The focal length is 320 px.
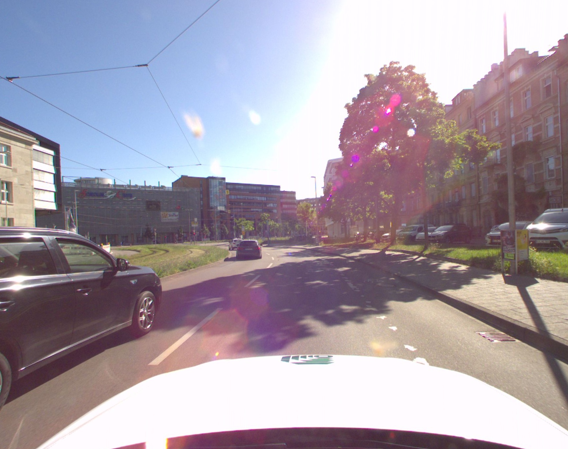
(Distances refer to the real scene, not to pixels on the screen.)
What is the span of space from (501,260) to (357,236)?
115 ft

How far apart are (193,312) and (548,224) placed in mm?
14030

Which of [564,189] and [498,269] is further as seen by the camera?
[564,189]

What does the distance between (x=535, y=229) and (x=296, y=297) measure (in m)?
11.4

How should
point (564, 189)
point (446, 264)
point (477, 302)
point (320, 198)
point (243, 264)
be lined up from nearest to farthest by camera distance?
1. point (477, 302)
2. point (446, 264)
3. point (243, 264)
4. point (564, 189)
5. point (320, 198)

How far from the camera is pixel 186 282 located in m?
10.8

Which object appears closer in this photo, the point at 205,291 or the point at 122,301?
the point at 122,301

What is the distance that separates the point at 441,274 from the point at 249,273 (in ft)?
24.3

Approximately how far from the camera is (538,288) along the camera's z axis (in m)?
6.46

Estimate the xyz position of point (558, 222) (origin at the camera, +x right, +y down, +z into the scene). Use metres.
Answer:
(11.24, -0.09, 12.37)

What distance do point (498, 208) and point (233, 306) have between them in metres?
38.4

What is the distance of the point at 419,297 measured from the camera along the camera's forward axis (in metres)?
7.23

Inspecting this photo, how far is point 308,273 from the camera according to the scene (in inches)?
499

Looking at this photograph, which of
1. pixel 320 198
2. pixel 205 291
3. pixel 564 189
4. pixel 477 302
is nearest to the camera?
pixel 477 302

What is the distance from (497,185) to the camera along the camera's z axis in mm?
36120

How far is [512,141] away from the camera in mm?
8678

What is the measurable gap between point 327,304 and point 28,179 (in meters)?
40.0

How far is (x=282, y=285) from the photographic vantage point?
9650 millimetres

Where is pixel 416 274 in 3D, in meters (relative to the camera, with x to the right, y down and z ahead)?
(4.36, 1.63, 10.13)

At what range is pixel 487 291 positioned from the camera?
22.1ft

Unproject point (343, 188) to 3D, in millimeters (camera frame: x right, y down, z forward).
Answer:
(4049, -2349, 21247)

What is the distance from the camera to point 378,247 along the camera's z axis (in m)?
24.9
